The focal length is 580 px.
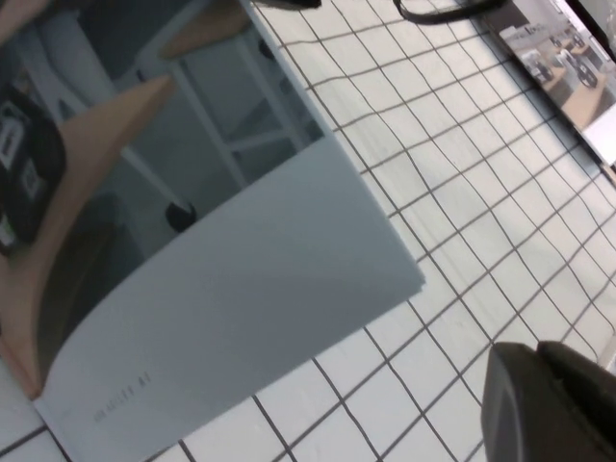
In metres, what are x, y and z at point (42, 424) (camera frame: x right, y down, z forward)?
(-0.123, 0.088, 0.275)

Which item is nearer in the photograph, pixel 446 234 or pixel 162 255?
pixel 162 255

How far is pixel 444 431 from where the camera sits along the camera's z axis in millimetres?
388

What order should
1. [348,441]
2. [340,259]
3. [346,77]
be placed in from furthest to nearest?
[346,77] > [348,441] > [340,259]

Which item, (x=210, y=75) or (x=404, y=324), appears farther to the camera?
(x=404, y=324)

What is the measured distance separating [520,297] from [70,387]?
0.361 metres

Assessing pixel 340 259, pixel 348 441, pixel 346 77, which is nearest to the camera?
pixel 340 259

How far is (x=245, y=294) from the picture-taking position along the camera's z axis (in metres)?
0.206

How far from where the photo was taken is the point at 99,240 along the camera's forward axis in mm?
233

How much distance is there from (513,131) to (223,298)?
1.570ft

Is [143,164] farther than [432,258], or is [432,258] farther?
[432,258]

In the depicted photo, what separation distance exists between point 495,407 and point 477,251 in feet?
1.301

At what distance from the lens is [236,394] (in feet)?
0.726

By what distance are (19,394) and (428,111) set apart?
414mm

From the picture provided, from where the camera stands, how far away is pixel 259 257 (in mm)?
199

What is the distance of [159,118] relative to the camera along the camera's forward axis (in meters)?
0.204

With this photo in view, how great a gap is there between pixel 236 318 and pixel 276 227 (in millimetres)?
40

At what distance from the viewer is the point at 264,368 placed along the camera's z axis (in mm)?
211

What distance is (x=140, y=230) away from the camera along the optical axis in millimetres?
221

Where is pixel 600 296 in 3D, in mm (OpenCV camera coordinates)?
(275, 54, 545)

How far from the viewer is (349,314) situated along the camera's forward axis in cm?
18.9

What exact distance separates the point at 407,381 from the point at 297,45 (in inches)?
11.48

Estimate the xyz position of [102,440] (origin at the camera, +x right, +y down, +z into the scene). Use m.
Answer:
(-0.092, 0.092, 0.267)
